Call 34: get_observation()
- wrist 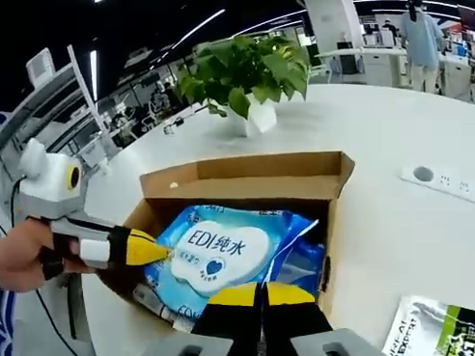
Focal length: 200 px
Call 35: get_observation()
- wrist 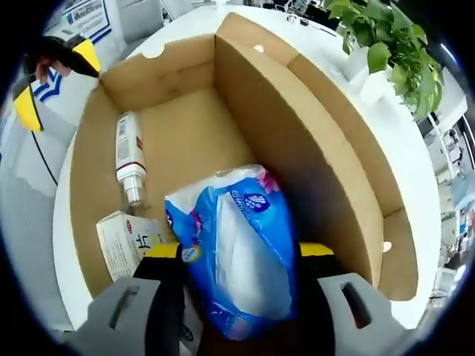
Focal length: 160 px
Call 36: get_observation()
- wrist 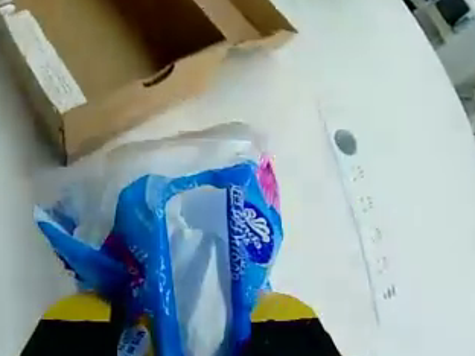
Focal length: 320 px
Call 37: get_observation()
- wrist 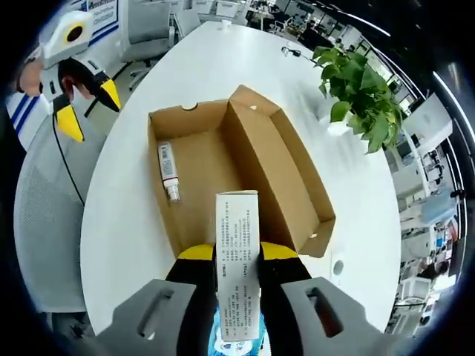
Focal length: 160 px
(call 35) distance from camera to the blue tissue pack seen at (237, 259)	3.2 inches
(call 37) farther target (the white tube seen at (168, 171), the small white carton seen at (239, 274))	the white tube
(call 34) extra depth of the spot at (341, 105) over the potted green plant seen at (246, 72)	5.0 inches
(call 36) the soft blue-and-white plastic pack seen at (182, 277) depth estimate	3.1 inches
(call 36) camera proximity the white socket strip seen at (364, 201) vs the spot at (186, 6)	the spot at (186, 6)
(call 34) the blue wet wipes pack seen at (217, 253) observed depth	6.2 inches
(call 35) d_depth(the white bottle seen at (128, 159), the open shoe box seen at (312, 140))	1.8 inches
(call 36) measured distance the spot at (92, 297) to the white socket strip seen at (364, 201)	14.6 inches
